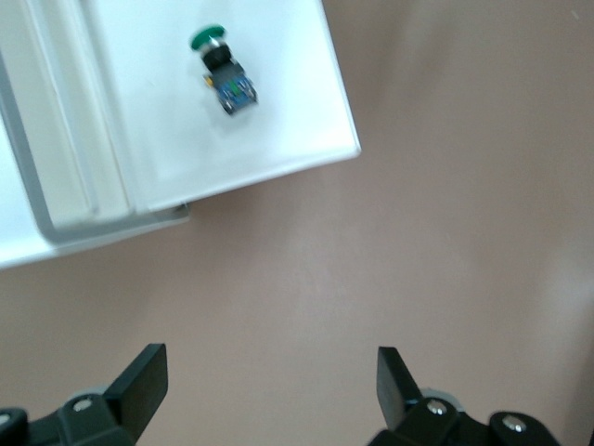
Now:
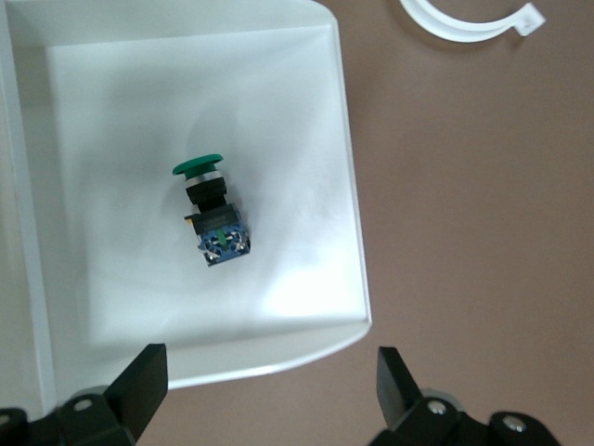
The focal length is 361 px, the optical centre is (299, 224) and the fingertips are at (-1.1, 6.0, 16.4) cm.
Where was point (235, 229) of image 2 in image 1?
[243, 79]
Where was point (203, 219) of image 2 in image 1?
[217, 73]
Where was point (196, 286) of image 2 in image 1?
[221, 136]
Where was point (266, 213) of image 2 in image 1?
[266, 76]
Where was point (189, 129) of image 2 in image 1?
[196, 13]
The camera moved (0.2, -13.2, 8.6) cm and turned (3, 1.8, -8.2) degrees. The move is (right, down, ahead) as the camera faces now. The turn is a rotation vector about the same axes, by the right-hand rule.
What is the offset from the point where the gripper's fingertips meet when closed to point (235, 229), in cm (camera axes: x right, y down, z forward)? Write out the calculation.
In image 1: (243, 79)
Lens distortion: small
Without the rotation = (243, 79) rotated by (-3, -1.8, 8.2) degrees = (252, 93)
Shift in y = 93 - 229 = -136 px
Pixels from centre = 93 - 224 = -131 px
Depth = (focal length * move down - pixels from centre * move ahead) / shift = (361 * (-13.2) - (-131) * 8.6) / (-136) = (-4765.2 - (-1126.6)) / (-136) = -3638.6 / (-136) = 26.8 cm
Right of the camera = (x - centre x) * depth / focal length = (235 - 299) * 26.8 / 361 = -4.8 cm
Down from the camera = (y - centre y) * depth / focal length = (229 - 224) * 26.8 / 361 = 0.4 cm
From the fingertips = (right, down, depth) - fingertips = (-4.8, 0.4, 26.8) - (-1.1, 6.0, 16.4) = (-3.7, -5.6, 10.4) cm
Is that point where the fingertips would close? no
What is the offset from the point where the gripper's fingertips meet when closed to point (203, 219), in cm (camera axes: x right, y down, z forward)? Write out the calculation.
In image 1: (217, 73)
Lens distortion: small
Without the rotation = (217, 73) rotated by (-3, -1.8, 8.2) degrees = (228, 83)
Shift in y = 83 - 219 = -136 px
Pixels from centre = 83 - 224 = -141 px
Depth = (focal length * move down - pixels from centre * move ahead) / shift = (361 * (-13.2) - (-141) * 8.6) / (-136) = (-4765.2 - (-1212.6)) / (-136) = -3552.6 / (-136) = 26.1 cm
Right of the camera = (x - centre x) * depth / focal length = (203 - 299) * 26.1 / 361 = -6.9 cm
Down from the camera = (y - centre y) * depth / focal length = (219 - 224) * 26.1 / 361 = -0.4 cm
From the fingertips = (right, down, depth) - fingertips = (-6.9, -0.4, 26.1) - (-1.1, 6.0, 16.4) = (-5.8, -6.4, 9.7) cm
Is that point where the fingertips would close? no
